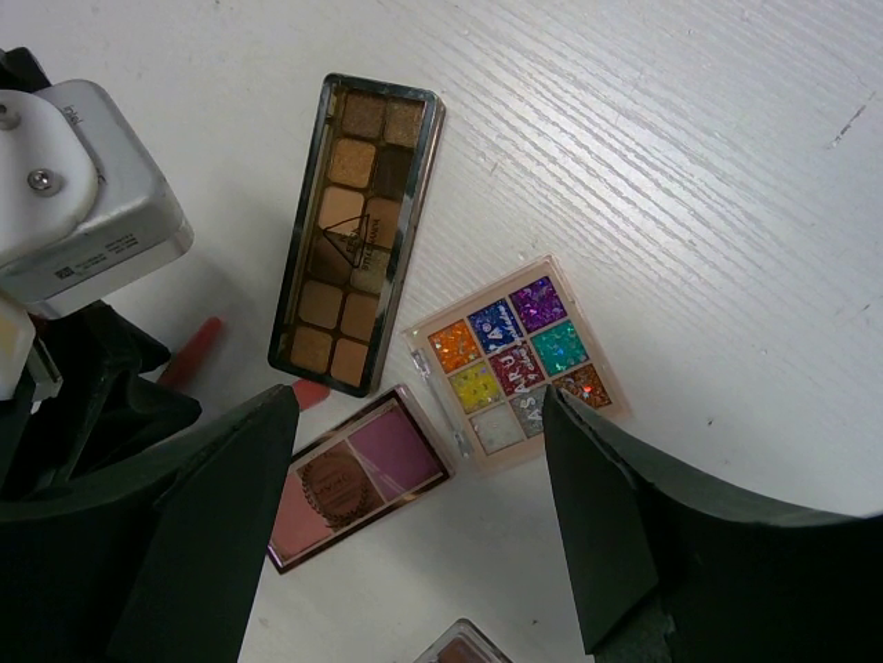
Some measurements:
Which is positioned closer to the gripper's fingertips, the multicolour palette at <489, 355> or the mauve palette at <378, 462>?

the multicolour palette

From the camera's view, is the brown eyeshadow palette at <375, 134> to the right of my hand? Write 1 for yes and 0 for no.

0

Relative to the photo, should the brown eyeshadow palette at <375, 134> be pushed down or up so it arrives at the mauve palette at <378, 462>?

down

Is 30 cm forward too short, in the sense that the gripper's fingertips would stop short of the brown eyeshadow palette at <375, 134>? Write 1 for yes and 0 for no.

0

